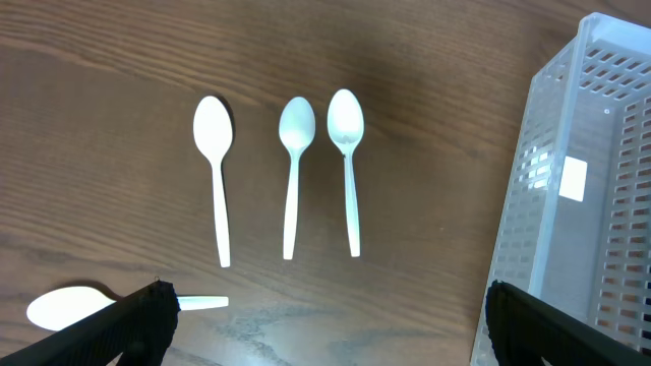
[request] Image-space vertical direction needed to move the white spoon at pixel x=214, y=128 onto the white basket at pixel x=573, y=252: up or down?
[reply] Down.
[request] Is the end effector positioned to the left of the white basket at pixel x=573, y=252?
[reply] Yes.
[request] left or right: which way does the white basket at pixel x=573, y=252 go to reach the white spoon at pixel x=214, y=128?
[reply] Left.
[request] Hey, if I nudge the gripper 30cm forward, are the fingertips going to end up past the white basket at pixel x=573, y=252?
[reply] Yes.
